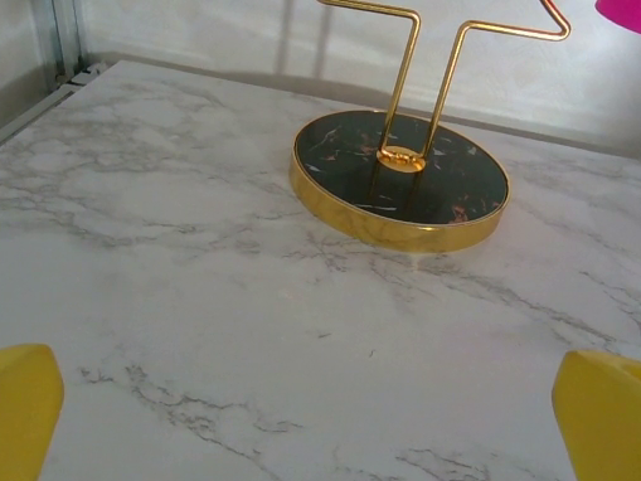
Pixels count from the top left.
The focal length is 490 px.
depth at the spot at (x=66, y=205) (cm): 29.2
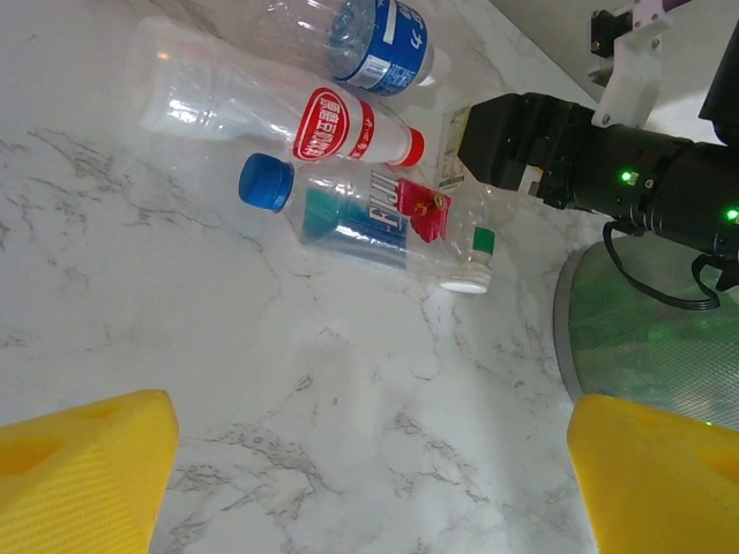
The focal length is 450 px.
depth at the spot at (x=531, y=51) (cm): 52.0
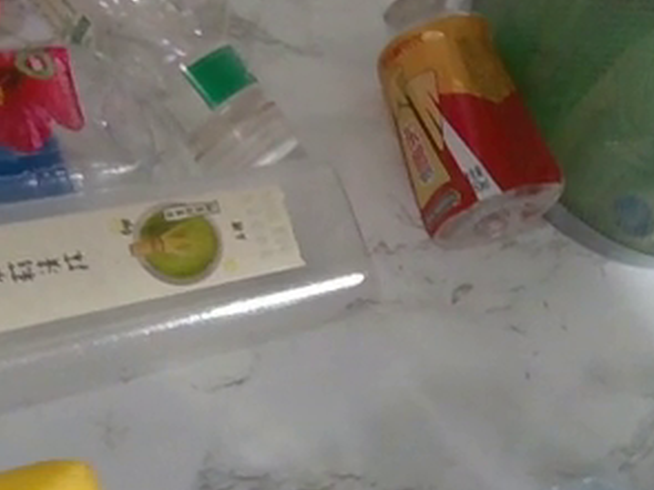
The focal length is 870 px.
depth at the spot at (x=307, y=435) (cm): 34.8
